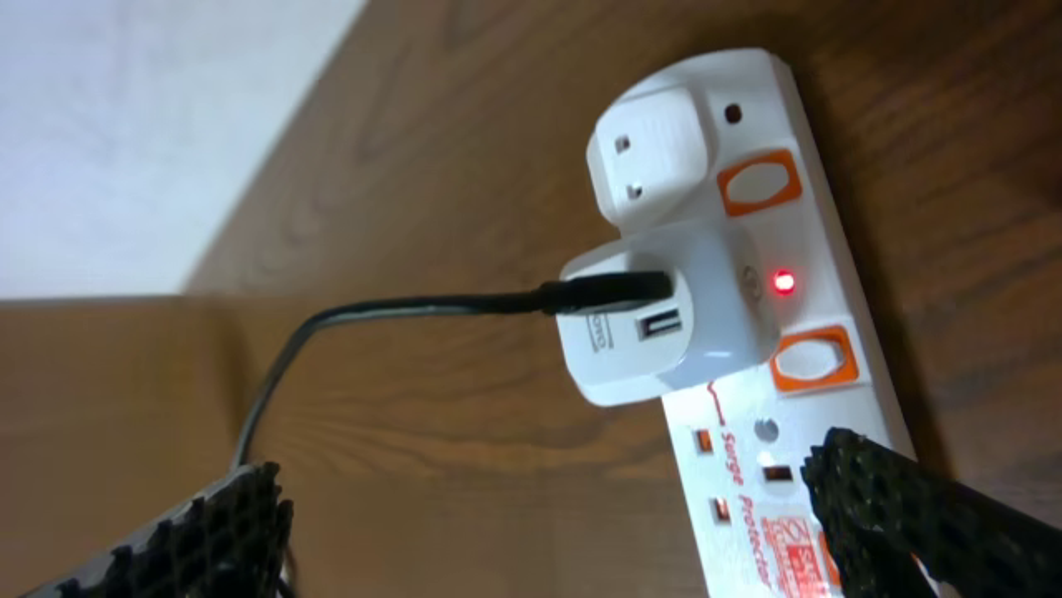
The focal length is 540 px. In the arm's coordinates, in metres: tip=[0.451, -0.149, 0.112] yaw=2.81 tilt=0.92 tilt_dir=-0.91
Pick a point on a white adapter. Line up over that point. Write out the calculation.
White adapter: at (647, 351)
Where the gripper would land: (765, 419)
Error right in the image ≈ -0.019 m
Error up in the image ≈ 0.021 m
Image right, in the arm's axes = (cos(yaw), sin(yaw)) = (cos(2.81), sin(2.81)) = (-0.946, 0.326)
Image up, in the arm's axes = (-sin(yaw), cos(yaw)) = (-0.326, -0.946)
Move = error right * image right + error up * image up = -0.019 * (-0.946, 0.326) + 0.021 * (-0.326, -0.946) = (0.011, -0.026) m
Goal = tip + move = (0.451, -0.149) + (0.011, -0.026) = (0.462, -0.175) m
Length of the move = sqrt(0.011^2 + (-0.026)^2) = 0.028 m
Lined up before moving (within 0.02 m)? 0.028 >= 0.02, so no
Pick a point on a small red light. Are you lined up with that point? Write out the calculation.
Small red light: at (784, 276)
Where the gripper would land: (765, 419)
Error right in the image ≈ 0.005 m
Error up in the image ≈ 0.043 m
Image right, in the arm's axes = (cos(yaw), sin(yaw)) = (cos(2.81), sin(2.81)) = (-0.946, 0.326)
Image up, in the arm's axes = (-sin(yaw), cos(yaw)) = (-0.326, -0.946)
Move = error right * image right + error up * image up = 0.005 * (-0.946, 0.326) + 0.043 * (-0.326, -0.946) = (-0.019, -0.039) m
Goal = tip + move = (0.451, -0.149) + (-0.019, -0.039) = (0.432, -0.188) m
Length of the move = sqrt((-0.019)^2 + (-0.039)^2) = 0.043 m
Lined up (within 0.02 m)? 0.043 >= 0.02, so no
